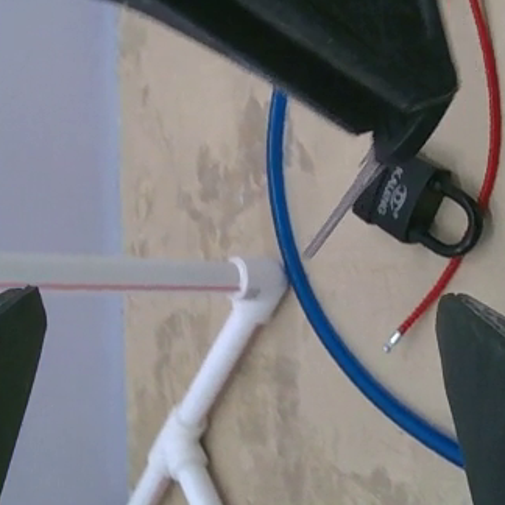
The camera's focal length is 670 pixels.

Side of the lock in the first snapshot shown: right.
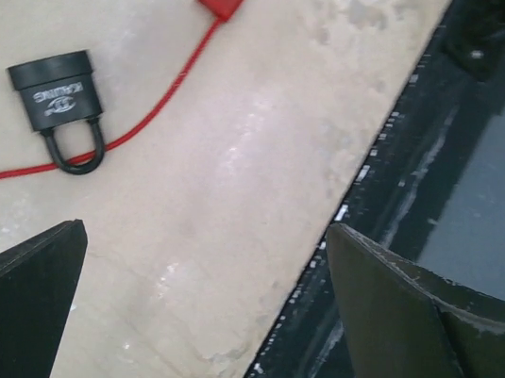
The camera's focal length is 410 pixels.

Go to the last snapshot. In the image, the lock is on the left.
